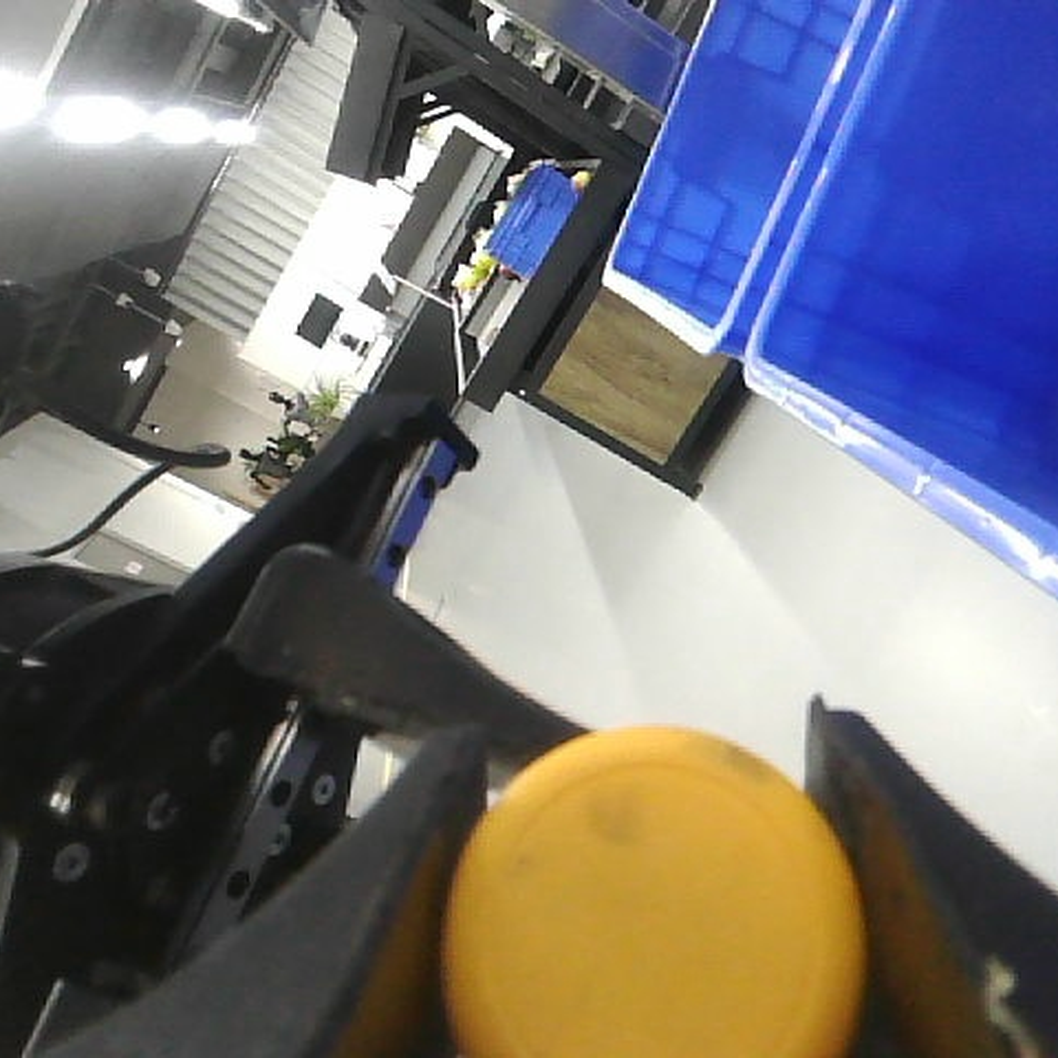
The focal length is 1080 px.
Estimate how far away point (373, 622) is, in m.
0.171
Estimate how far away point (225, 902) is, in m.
0.174
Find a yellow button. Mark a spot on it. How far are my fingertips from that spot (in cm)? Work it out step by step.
Where the fingertips would meet: pixel (647, 799), depth ≈ 11.7 cm
Yellow button: pixel (655, 898), depth ≈ 9.3 cm
Ahead = object depth − fingertip depth = 9.3 − 11.7 = -2.4 cm
Right of the fingertips ≈ 0.1 cm
Down from the fingertips ≈ 0.2 cm
Straight-line distance = √(ahead² + right² + down²) = √((-2.4)² + 0.1² + 0.2²) = 2.4 cm
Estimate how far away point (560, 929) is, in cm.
9.2
